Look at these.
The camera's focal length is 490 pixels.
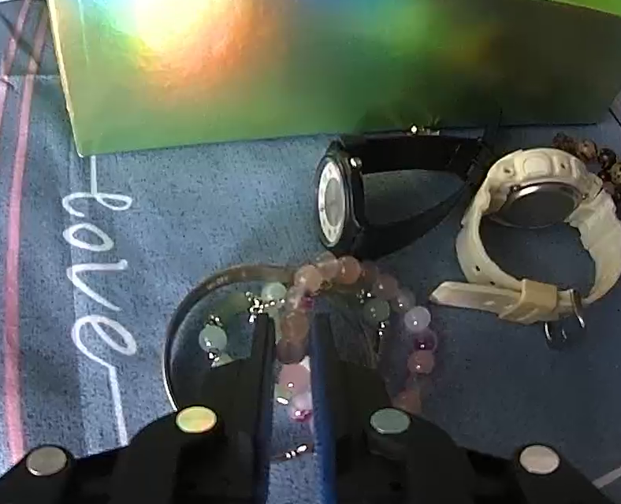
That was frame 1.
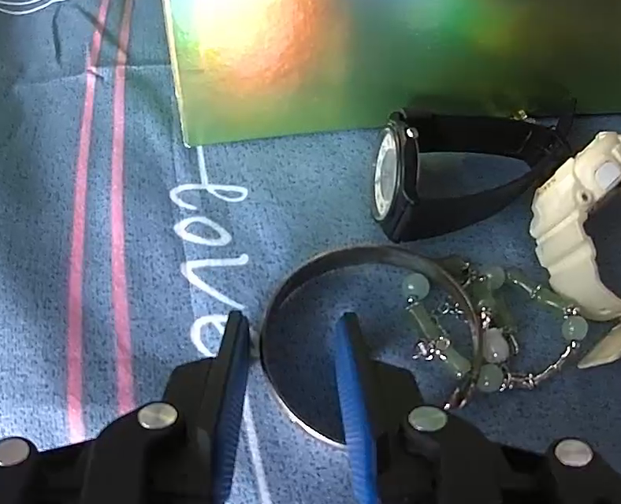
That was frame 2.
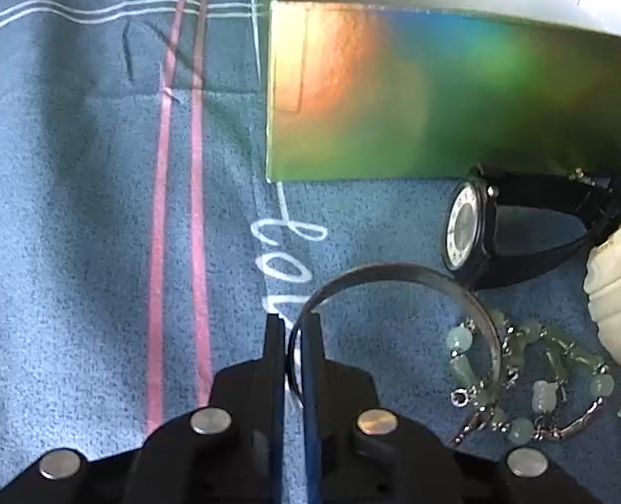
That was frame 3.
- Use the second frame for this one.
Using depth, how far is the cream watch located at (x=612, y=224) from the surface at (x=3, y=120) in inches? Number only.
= 10.1
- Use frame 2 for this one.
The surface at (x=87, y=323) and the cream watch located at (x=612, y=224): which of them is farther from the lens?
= cream watch located at (x=612, y=224)
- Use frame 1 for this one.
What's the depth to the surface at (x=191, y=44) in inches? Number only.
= 5.5
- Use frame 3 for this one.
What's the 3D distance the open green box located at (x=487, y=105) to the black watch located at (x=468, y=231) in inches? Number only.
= 1.8
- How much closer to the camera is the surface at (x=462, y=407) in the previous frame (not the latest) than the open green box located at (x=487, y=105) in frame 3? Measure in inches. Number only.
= 1.3
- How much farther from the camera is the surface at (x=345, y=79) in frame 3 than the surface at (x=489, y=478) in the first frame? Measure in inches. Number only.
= 2.8
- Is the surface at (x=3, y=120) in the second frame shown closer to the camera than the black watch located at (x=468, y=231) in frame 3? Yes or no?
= no
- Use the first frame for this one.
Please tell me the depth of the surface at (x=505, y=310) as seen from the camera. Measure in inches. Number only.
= 6.1
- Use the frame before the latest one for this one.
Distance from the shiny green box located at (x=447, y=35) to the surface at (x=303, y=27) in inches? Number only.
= 2.0
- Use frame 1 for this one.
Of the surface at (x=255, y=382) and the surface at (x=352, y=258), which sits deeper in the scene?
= surface at (x=352, y=258)
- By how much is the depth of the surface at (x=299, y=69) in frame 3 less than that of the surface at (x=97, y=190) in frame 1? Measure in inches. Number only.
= 1.0
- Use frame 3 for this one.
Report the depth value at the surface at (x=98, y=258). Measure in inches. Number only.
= 6.1
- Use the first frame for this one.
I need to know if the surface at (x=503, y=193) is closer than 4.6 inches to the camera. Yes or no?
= no
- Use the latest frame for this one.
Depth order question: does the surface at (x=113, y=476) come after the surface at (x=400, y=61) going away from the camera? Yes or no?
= no
